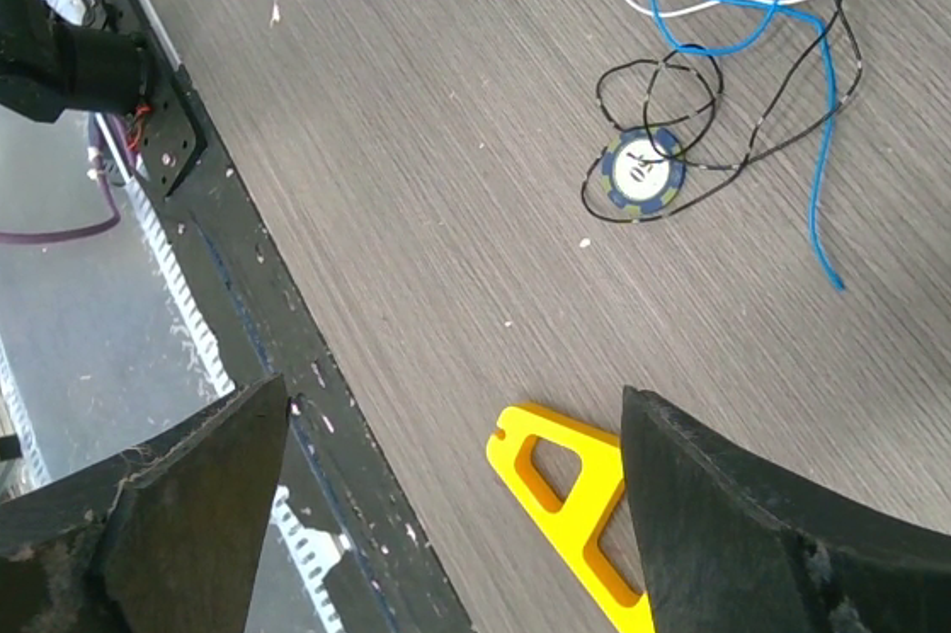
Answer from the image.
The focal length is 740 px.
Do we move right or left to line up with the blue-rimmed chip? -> right
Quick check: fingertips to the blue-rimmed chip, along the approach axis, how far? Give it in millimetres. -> 177
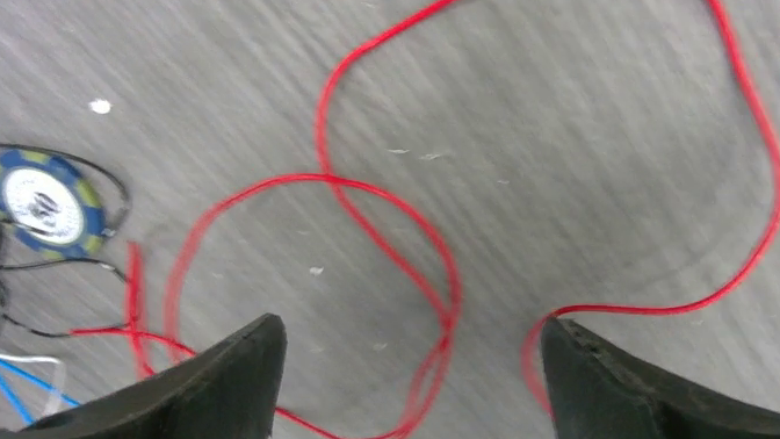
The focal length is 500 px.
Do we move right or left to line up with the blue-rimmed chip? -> left
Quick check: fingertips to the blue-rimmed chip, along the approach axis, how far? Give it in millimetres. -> 42
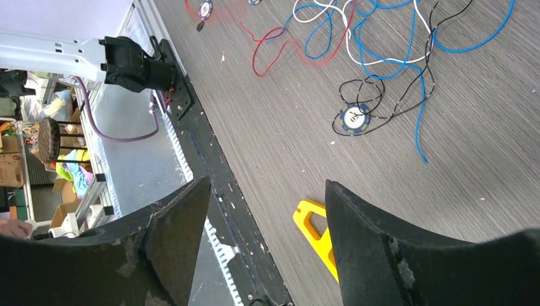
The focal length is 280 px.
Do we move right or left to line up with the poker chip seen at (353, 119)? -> right
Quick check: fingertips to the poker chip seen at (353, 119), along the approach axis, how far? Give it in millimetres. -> 176
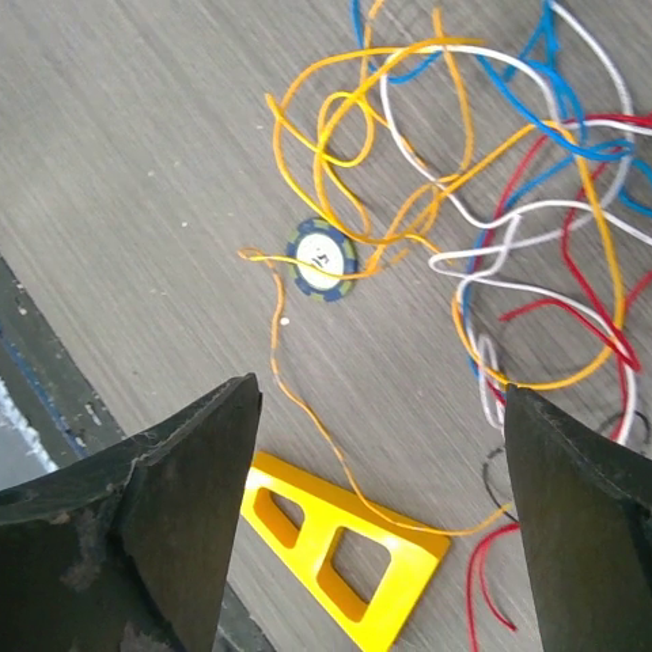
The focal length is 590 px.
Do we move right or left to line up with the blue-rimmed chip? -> left
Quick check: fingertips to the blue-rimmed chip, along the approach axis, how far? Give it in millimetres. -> 124
